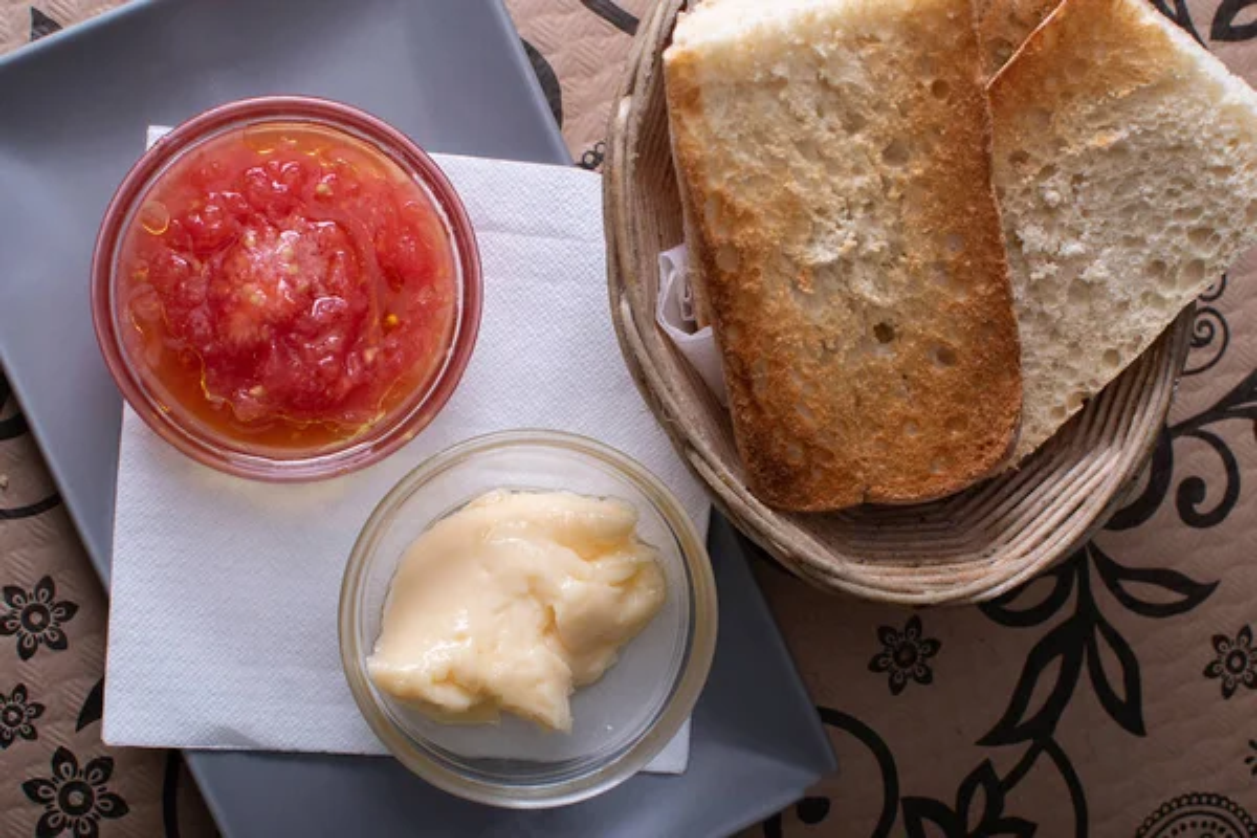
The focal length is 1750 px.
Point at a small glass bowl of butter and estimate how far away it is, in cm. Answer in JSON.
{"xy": [596, 707], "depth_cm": 42.6}
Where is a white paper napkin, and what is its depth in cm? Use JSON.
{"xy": [292, 543], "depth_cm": 42.3}
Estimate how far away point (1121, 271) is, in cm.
41.7
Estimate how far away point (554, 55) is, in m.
0.445
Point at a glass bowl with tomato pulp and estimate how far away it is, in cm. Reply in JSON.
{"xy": [285, 290], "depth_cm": 39.5}
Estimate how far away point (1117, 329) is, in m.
0.414
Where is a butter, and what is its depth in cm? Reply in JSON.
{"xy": [516, 606], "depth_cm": 39.8}
